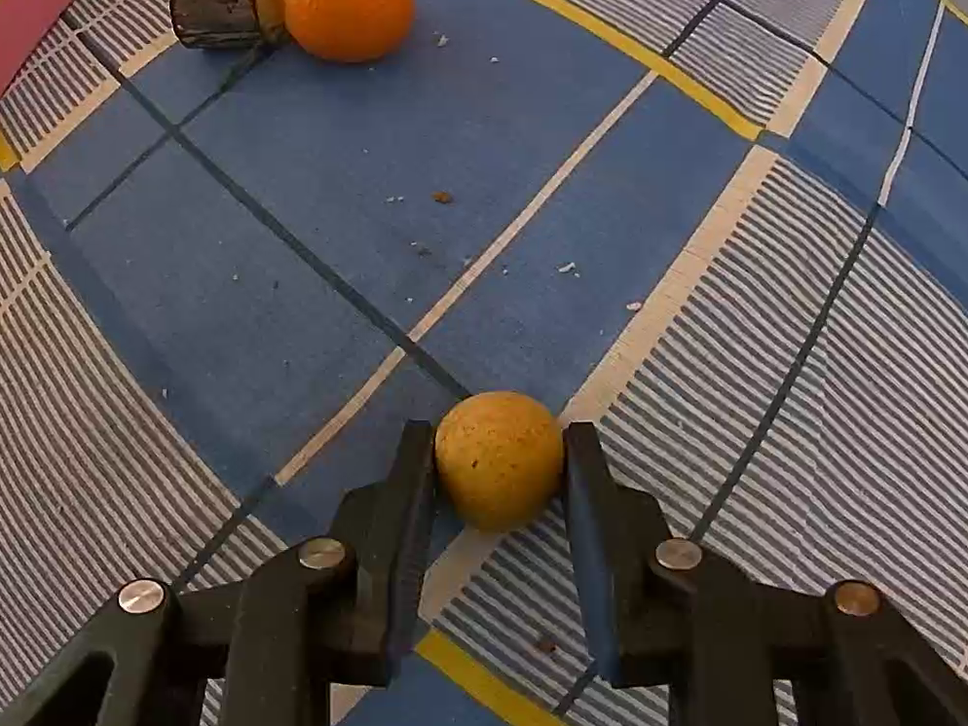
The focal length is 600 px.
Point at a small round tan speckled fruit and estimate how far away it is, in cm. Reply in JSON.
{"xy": [497, 446], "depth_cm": 10.8}
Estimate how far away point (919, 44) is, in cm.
18.3
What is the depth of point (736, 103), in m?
0.164
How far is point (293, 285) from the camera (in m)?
0.137
